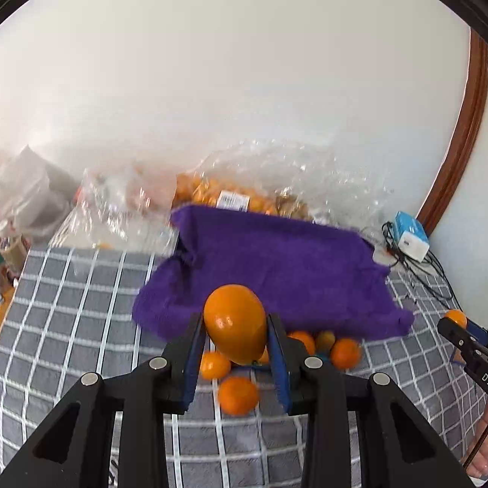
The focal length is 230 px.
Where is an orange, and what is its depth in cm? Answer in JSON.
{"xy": [235, 323], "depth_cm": 10.1}
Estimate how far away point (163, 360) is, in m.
0.077
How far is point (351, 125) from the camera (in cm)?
41.7
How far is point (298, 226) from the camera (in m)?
0.400
